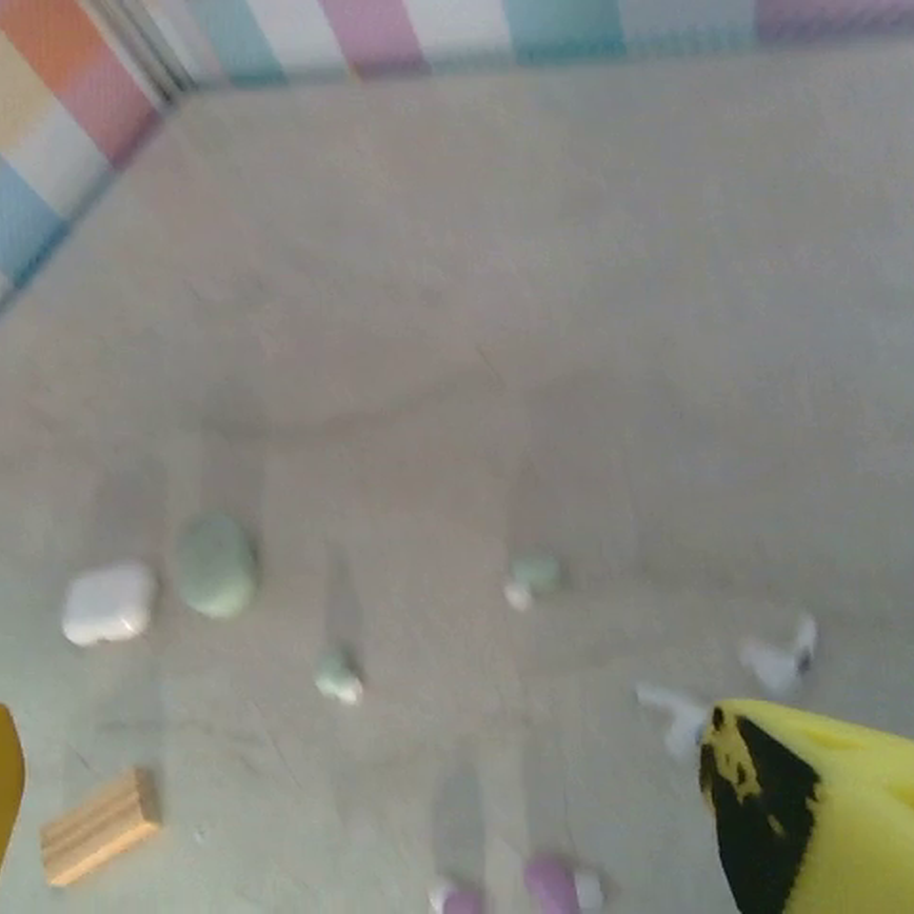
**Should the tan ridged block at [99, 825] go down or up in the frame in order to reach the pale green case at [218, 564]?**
Up

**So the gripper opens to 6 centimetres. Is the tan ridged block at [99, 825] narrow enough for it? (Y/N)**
Y

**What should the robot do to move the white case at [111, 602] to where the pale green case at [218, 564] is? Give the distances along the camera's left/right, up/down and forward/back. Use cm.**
Right: 6.6 centimetres / up: 2.6 centimetres / back: 2.9 centimetres

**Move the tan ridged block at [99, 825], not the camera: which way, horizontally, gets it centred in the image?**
Right

